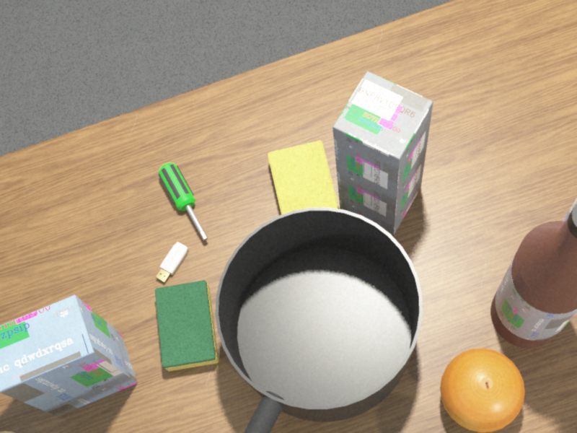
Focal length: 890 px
How far from the camera would you say the pot @ 319,315 is? Answer in mm. Tell me briefly.
Answer:
964 mm, roughly.
Please estimate how far the screwdriver @ 179,192 lies from the pot @ 319,315. Answer in mm. Tell me briefly.
Answer:
Around 211 mm, point to point.
which is nearer, the spot at 201,292 or the spot at 418,107
Tell me briefly.
Answer:
Going with the spot at 418,107.
How long would a straight line from the sponge @ 186,325 to the spot at 201,292 be? Answer in mm. Tell me briefly.
Answer:
roughly 39 mm
Compute the depth of the sponge @ 186,325 in camera coordinates. Answer in mm. Tell me briefly.
Answer:
Roughly 951 mm from the viewpoint.
